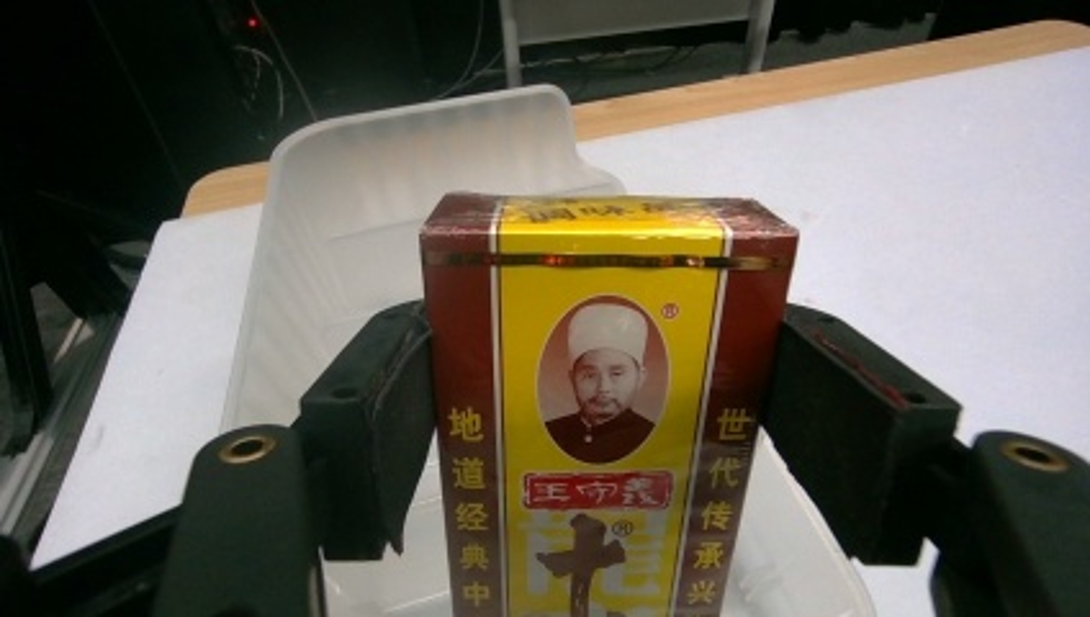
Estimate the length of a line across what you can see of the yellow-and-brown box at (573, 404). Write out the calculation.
True size ≈ 5.3 cm
Edge pixels: (438, 404), (759, 404)
Size in pixels = 759 − 438 = 321 px
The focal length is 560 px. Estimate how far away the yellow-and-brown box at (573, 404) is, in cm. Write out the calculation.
Depth = focal length × true size / size in pixels = 560 × 5.3 / 321 = 9.2 cm
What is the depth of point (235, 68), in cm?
133.8
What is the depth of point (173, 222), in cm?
34.7
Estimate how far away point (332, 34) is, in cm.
141.2
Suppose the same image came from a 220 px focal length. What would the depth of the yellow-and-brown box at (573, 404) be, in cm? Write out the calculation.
Depth = focal length × true size / size in pixels = 220 × 5.3 / 321 = 3.6 cm
